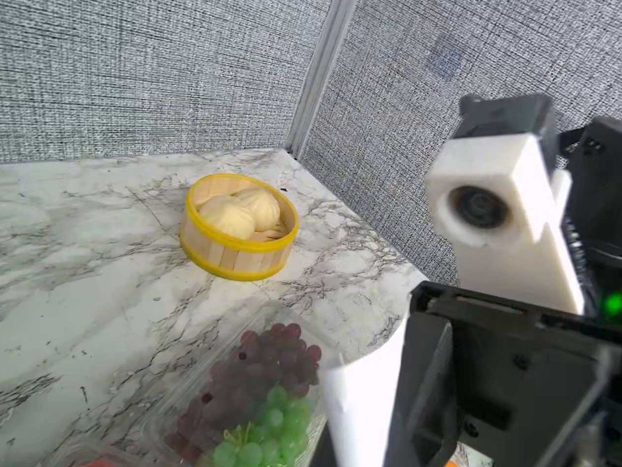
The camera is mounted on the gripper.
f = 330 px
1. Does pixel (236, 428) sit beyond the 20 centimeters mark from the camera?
yes
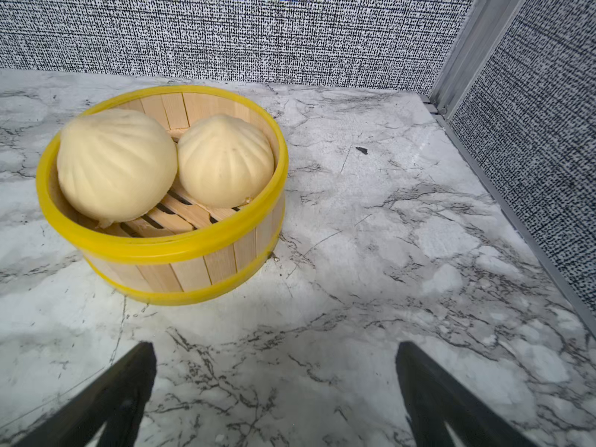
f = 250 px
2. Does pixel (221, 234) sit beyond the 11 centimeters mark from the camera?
yes
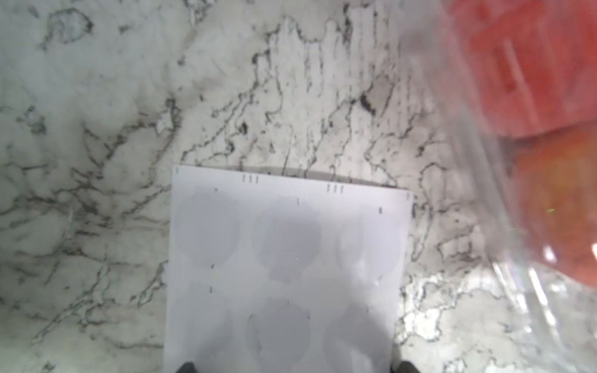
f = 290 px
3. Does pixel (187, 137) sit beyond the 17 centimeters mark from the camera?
no
